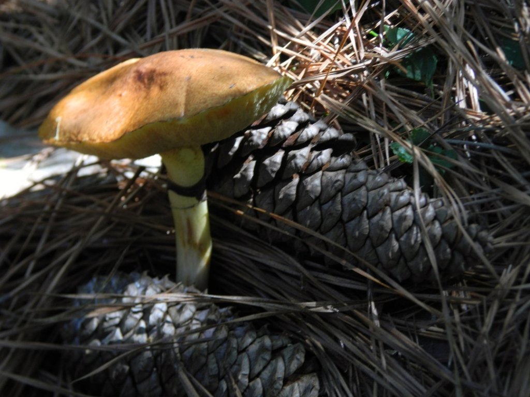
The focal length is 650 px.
Which has the larger depth value, the bolete mushroom near 168,127 or the green leaf near 415,60? Tell me briefly. The green leaf, it's more distant.
How far into the scene is the pine cone near 338,197, counting from the camera? Tell me briefly. 23.9 centimetres.
Work out how far the bolete mushroom near 168,127 is from the green leaf near 415,60. Tell me briefly. Roughly 10.4 centimetres in a straight line.
What depth would a depth sensor at the camera report for the mushroom stem? Tell me briefly. Somewhere near 25.8 centimetres.
